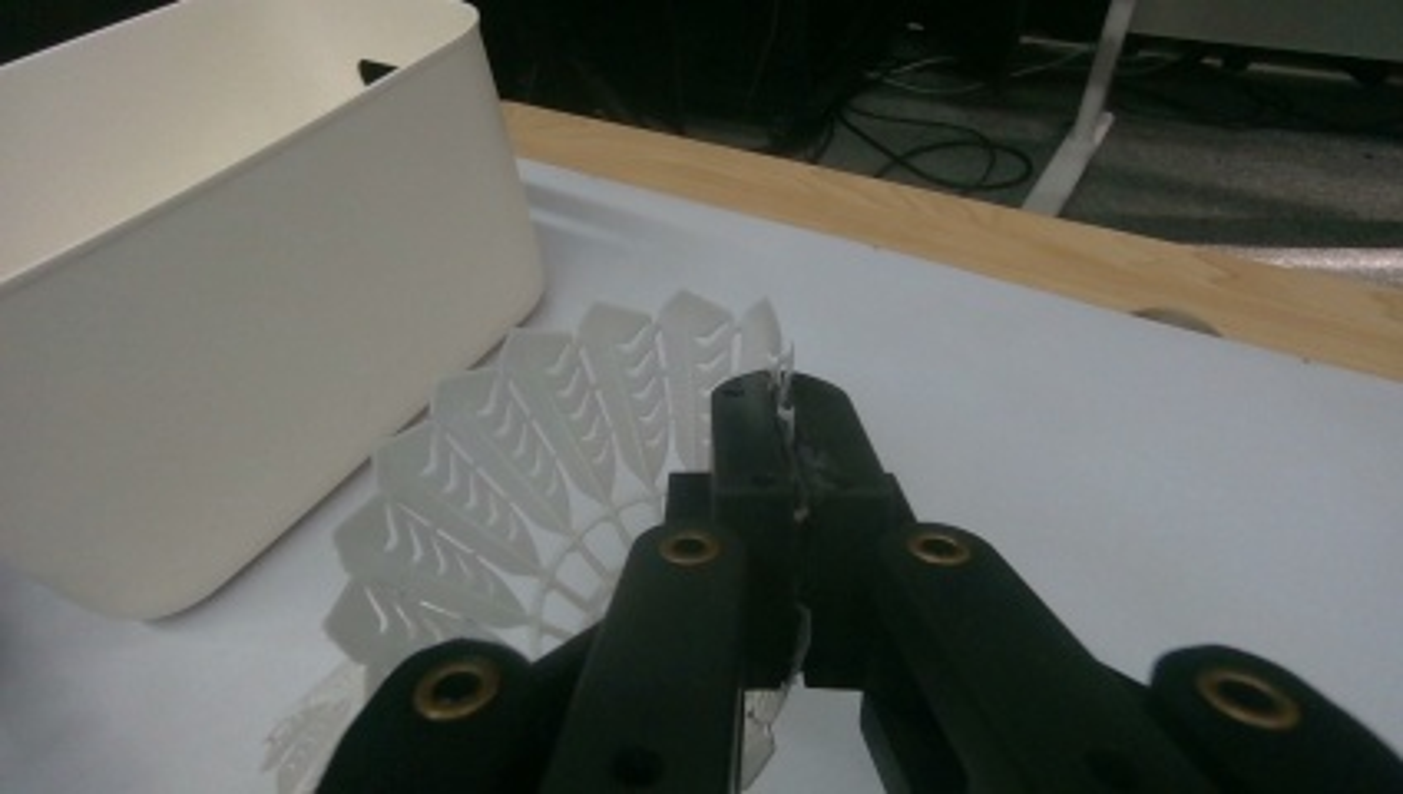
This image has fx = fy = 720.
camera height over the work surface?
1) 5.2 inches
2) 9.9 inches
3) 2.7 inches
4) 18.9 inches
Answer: 2
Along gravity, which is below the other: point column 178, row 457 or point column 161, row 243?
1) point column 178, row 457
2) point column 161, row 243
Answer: 1
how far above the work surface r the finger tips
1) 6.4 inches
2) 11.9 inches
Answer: 1
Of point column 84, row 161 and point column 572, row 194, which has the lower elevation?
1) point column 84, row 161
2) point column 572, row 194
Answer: 2
